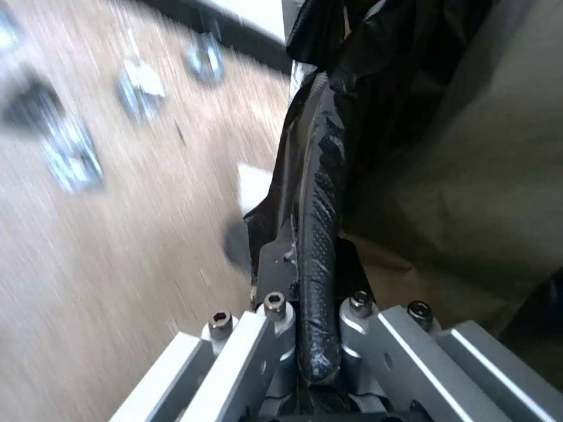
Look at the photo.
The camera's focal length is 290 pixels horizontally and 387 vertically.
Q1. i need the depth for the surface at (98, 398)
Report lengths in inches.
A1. 10.6 in.

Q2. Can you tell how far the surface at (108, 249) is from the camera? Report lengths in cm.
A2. 31.4 cm.

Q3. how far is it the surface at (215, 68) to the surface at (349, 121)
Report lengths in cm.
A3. 38.5 cm.

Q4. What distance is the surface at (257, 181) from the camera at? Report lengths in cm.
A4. 43.1 cm.

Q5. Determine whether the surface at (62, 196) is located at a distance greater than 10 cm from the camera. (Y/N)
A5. Y.

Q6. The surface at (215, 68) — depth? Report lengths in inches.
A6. 17.8 in.

